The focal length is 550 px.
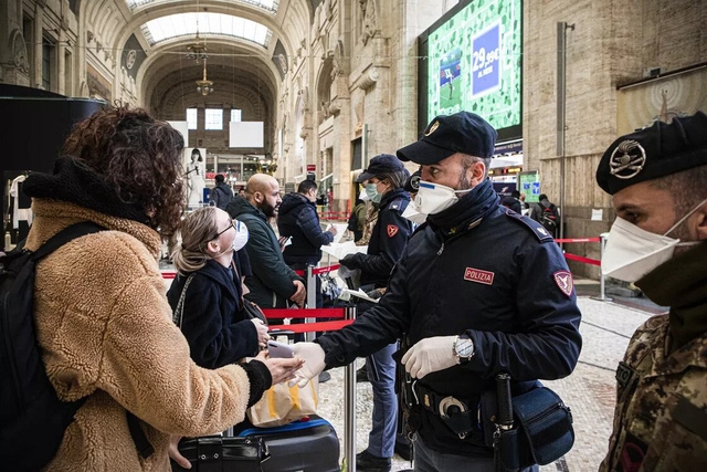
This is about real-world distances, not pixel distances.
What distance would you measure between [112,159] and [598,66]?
394 inches

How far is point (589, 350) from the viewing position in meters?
5.60

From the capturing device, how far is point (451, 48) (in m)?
15.3

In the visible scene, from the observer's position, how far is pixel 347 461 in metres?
2.99

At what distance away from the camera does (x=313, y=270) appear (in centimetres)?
543

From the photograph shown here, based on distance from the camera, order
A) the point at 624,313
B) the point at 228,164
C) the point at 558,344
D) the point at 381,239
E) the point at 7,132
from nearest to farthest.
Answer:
the point at 558,344 → the point at 381,239 → the point at 7,132 → the point at 624,313 → the point at 228,164

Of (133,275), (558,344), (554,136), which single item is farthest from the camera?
(554,136)

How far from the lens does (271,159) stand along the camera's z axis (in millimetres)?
59062

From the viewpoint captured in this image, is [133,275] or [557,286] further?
[557,286]

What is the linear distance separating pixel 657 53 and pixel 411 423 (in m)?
10.5

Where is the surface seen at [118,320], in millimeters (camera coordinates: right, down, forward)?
(-514, 184, 1209)

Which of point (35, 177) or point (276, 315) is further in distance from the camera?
point (276, 315)

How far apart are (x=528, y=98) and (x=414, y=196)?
33.9 feet

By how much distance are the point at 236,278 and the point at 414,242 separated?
1.17 metres

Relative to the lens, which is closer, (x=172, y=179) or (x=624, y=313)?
(x=172, y=179)

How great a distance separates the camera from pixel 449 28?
50.8 ft

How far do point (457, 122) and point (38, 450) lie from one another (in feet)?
5.23

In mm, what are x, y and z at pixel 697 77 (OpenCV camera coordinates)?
(4988, -2290, 8008)

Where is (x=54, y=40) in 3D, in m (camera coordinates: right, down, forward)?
(-11.88, -7.78, 21.97)

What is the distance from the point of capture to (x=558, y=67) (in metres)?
10.4

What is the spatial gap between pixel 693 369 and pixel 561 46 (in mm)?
10507

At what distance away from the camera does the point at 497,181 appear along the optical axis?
46.9ft

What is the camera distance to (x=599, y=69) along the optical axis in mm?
9633
